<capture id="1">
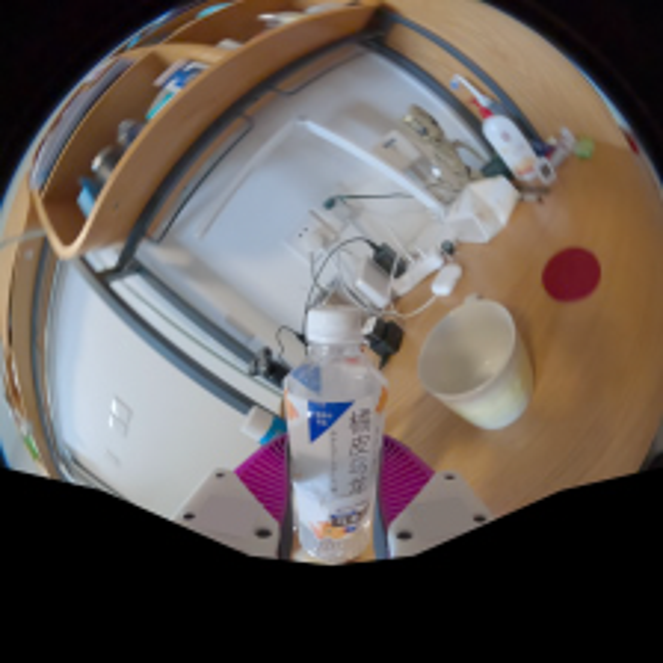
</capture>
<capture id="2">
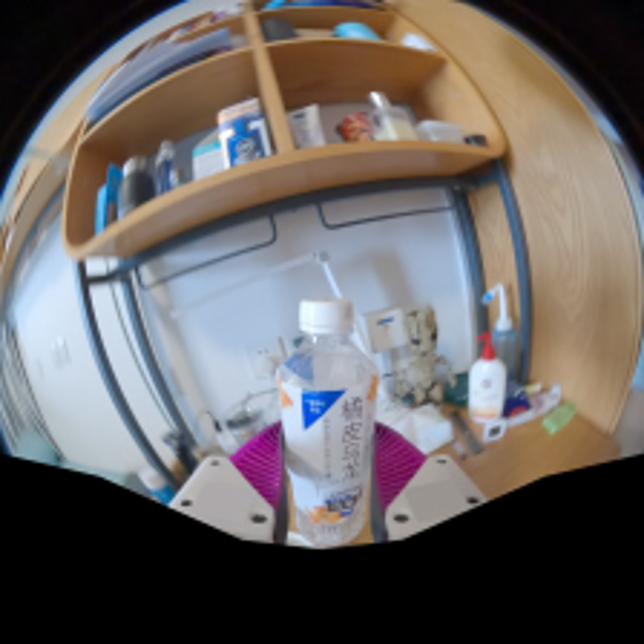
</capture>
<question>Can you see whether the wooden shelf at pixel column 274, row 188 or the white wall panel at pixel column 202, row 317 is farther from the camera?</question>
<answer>The white wall panel.</answer>
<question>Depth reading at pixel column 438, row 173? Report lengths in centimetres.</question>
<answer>42.3 cm.</answer>
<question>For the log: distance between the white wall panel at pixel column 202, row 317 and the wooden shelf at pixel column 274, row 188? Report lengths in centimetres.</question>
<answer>34.5 cm.</answer>
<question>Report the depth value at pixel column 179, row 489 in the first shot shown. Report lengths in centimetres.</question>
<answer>74.8 cm.</answer>
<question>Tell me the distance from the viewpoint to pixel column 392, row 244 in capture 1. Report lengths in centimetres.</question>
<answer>55.2 cm.</answer>
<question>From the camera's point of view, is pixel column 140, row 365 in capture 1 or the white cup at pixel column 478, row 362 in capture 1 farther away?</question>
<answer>Pixel column 140, row 365 in capture 1.</answer>
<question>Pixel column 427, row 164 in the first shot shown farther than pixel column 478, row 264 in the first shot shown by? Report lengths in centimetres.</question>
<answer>13.4 cm.</answer>
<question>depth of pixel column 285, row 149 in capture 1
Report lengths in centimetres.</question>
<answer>45.8 cm.</answer>
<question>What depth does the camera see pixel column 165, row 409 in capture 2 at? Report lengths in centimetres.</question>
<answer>55.2 cm.</answer>
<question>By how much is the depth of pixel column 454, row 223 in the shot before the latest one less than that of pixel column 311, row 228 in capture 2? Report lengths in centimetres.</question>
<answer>13.1 cm.</answer>
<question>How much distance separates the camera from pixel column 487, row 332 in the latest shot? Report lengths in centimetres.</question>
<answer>59.2 cm.</answer>
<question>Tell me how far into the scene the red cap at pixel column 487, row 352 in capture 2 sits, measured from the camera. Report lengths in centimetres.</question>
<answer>39.4 cm.</answer>
